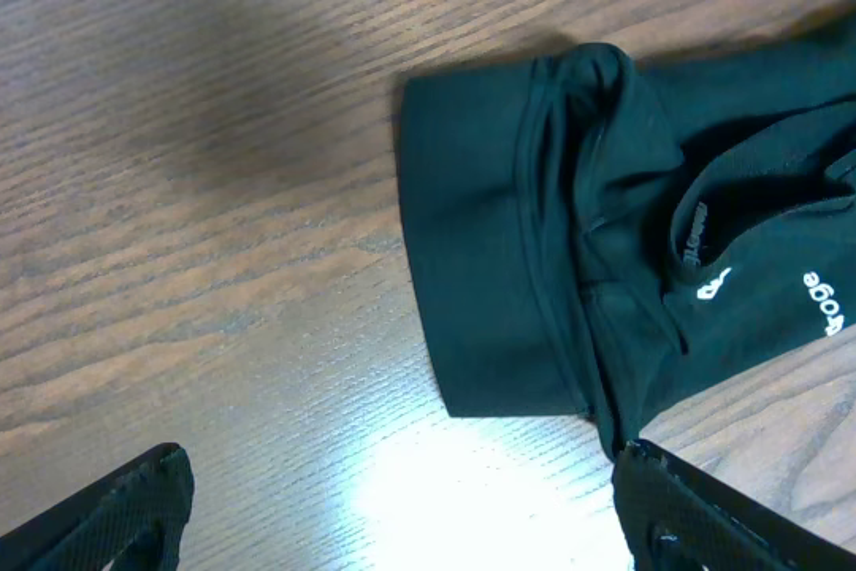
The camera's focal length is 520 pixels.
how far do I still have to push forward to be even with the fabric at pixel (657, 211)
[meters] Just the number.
0.172
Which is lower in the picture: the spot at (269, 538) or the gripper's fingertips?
the spot at (269, 538)
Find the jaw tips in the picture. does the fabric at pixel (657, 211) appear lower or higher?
higher
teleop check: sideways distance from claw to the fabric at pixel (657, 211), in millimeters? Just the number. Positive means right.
124
